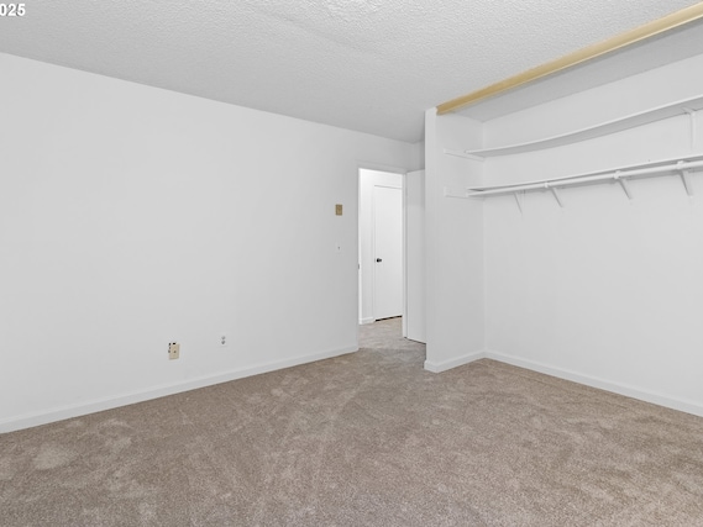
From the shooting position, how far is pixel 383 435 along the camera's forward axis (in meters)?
2.37

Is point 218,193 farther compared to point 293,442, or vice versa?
point 218,193

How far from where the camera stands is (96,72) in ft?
9.06

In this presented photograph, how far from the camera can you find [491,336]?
389cm

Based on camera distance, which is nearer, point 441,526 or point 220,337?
point 441,526

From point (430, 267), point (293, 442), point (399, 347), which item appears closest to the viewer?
point (293, 442)

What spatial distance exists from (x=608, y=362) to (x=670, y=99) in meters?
1.96

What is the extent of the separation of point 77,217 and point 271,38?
5.86 feet

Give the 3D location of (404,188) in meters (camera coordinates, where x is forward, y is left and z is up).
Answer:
(4.68, -0.65, 0.91)

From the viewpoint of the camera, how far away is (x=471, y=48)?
239 centimetres

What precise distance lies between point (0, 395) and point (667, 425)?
419 centimetres

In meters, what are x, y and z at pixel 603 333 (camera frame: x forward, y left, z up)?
(3.03, -2.00, -0.56)

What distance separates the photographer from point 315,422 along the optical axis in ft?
8.35

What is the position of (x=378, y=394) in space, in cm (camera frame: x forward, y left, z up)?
(302, -22, -102)

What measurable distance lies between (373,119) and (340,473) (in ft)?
9.89

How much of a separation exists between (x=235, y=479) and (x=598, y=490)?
1.73 m

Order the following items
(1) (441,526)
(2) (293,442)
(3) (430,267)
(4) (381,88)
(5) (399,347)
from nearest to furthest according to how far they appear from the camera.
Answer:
(1) (441,526)
(2) (293,442)
(4) (381,88)
(3) (430,267)
(5) (399,347)

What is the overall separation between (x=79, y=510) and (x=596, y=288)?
139 inches

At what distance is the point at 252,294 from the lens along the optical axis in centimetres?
353

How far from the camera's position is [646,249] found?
9.07 feet

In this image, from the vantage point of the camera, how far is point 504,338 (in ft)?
12.4

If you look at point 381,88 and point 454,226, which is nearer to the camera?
point 381,88

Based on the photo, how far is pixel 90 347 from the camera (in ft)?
9.21
